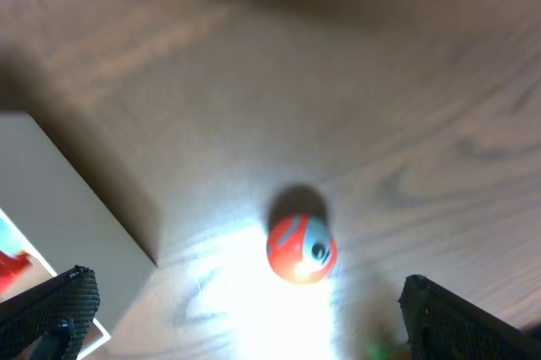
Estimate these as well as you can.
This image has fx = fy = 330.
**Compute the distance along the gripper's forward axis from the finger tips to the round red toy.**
approximately 13.6cm

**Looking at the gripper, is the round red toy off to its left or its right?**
right

